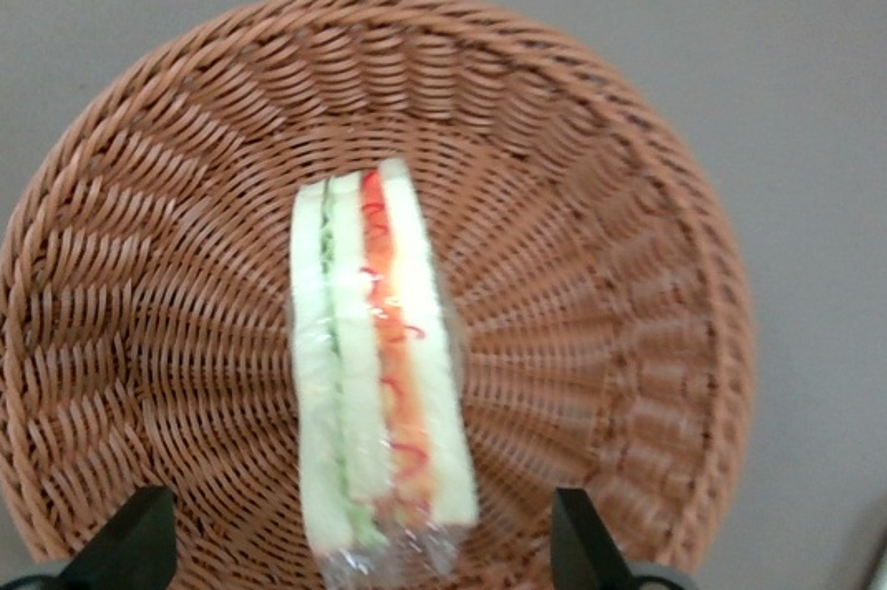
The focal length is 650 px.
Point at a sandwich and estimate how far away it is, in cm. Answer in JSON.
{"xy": [375, 385], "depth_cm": 18.5}
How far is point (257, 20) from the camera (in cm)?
23.6
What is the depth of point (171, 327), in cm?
28.2
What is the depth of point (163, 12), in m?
0.287
